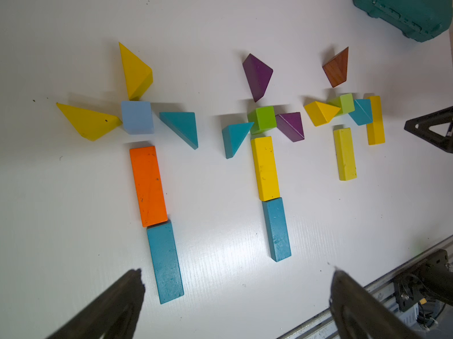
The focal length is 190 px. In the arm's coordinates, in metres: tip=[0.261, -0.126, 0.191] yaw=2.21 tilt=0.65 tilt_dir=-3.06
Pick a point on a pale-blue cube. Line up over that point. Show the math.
Pale-blue cube: at (137, 117)
Going straight down, the gripper lands at: (187, 220)
Offset right in the image ≈ -0.061 m
Offset up in the image ≈ 0.115 m
Image right, in the arm's axes = (cos(yaw), sin(yaw)) = (cos(2.21), sin(2.21)) = (-0.597, 0.803)
Image up, in the arm's axes = (-sin(yaw), cos(yaw)) = (-0.803, -0.597)
Move = offset right × image right + offset up × image up = -0.061 × (-0.597, 0.803) + 0.115 × (-0.803, -0.597) = (-0.056, -0.118) m
Goal = tip + move = (0.261, -0.126) + (-0.056, -0.118) = (0.205, -0.244) m
Length of the move = √((-0.056)² + (-0.118)²) = 0.131 m
Already lined up (within 0.02 m)? 0.131 ≥ 0.02, so no
